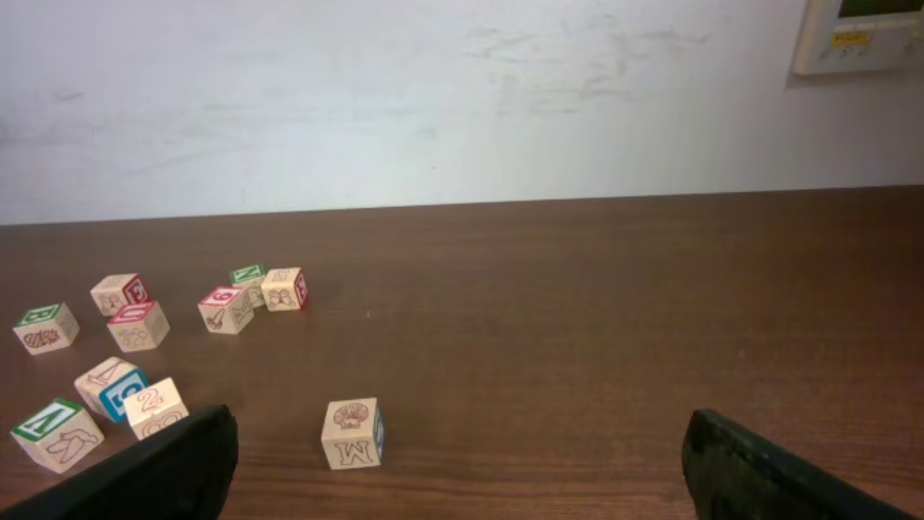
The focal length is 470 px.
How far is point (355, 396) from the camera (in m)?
0.34
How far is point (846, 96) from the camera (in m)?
0.54
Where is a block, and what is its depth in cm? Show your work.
Position in the image: (59, 435)
Edge pixels: (39, 411), (78, 459)
Size in the image = √((78 - 39)² + (459 - 411)²) = 62 px
Actual size ≈ 4.0 cm
Depth = focal length × actual size / size in the image = 470 × 4.0 / 62 = 30.3 cm
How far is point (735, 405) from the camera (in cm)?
30.5
